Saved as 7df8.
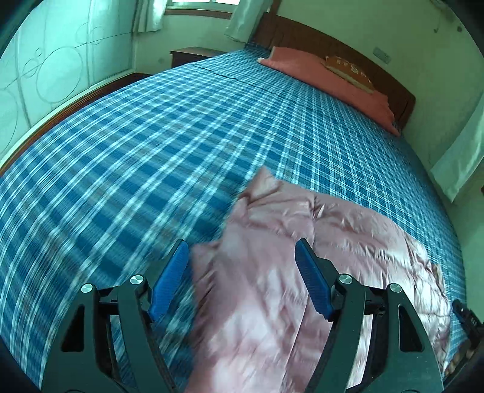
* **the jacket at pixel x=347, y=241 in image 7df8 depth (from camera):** 19.1 cm
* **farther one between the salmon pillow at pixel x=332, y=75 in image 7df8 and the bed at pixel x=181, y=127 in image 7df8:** the salmon pillow
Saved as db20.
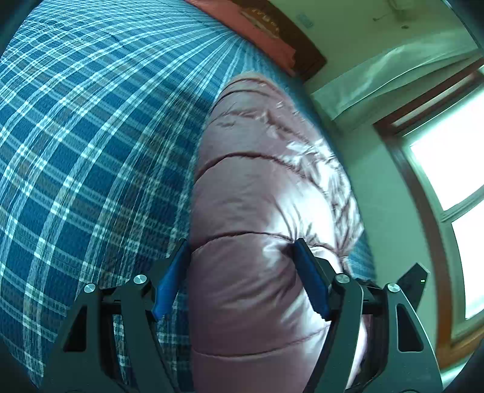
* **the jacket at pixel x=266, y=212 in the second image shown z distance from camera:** 11.0 cm
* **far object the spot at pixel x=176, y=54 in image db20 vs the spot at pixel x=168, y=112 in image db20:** the spot at pixel x=176, y=54 in image db20
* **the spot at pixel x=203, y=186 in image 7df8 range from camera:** 22.3 cm
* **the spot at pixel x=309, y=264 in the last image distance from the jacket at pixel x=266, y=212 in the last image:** 4.0 cm
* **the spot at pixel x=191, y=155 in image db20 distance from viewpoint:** 19.9 cm
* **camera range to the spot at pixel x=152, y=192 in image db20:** 15.0 cm
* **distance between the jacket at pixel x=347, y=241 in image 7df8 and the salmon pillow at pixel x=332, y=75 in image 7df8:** 107.8 cm
